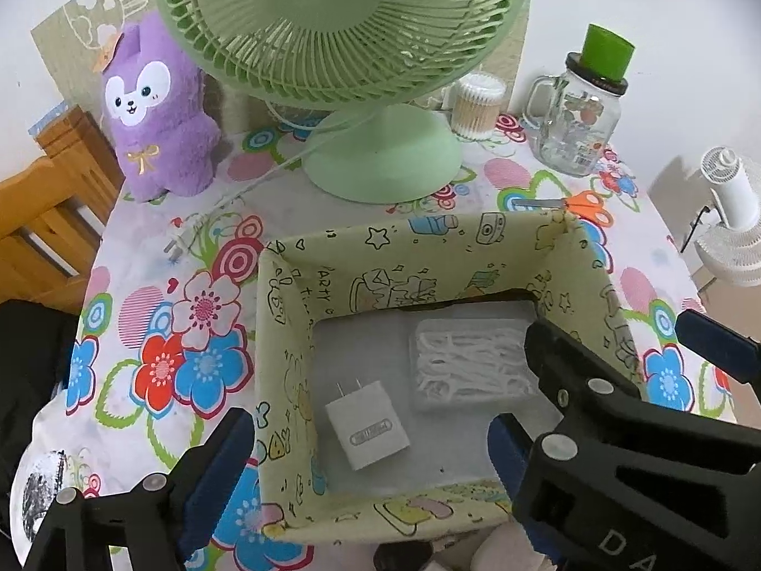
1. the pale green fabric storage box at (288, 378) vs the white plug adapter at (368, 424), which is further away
the white plug adapter
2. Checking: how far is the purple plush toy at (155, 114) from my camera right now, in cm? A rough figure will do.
approx. 25cm
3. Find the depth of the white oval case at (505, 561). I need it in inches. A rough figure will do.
approx. 7in
